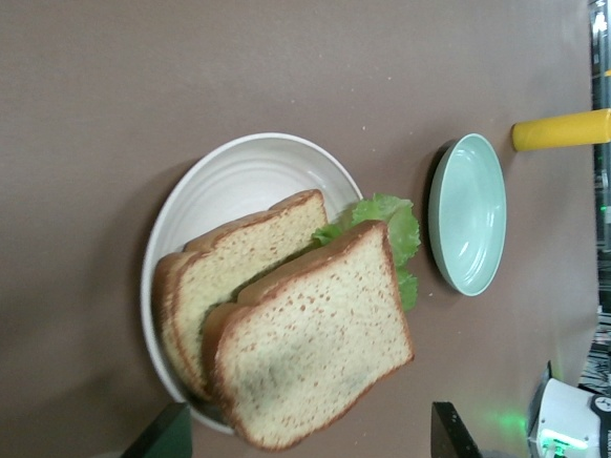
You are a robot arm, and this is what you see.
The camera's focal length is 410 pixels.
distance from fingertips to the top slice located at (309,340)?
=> Approximately 3.7in
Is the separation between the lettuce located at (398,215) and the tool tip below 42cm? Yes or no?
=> Yes
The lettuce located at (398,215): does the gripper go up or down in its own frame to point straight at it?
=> Up
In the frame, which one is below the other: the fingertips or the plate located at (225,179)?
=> The fingertips
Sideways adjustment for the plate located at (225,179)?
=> Left by 2.4in
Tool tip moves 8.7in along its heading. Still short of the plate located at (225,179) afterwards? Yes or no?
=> No
